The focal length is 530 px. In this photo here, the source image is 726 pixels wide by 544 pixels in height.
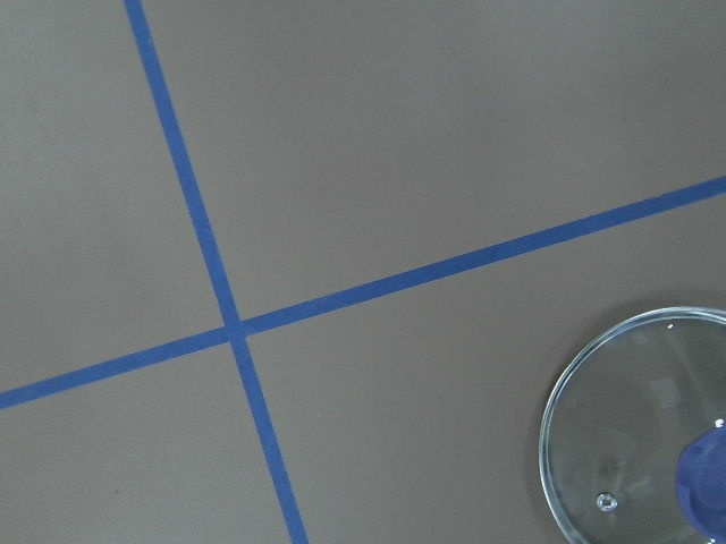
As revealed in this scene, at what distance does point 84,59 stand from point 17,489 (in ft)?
0.90

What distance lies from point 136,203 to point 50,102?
0.272 feet

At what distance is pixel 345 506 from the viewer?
0.33 meters

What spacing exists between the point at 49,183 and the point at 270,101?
0.15m

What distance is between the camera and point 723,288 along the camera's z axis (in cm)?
32.3

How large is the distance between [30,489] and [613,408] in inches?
14.60

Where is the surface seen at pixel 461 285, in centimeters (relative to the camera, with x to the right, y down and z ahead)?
(6.1, 0.7, 32.6)

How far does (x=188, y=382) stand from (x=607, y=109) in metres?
0.31

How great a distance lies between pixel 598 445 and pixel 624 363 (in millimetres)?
54

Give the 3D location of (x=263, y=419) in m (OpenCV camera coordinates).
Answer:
(-0.062, 0.091, 0.330)

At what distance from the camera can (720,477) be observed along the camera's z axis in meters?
0.27

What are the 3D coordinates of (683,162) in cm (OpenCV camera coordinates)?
(19.6, -6.8, 32.2)

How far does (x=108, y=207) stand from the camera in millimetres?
328

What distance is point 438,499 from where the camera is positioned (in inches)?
12.96

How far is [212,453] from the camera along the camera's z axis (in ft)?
1.08

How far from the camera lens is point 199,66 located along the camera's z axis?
0.33 m

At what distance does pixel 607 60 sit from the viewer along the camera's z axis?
322 mm

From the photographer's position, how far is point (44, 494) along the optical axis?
0.33 meters
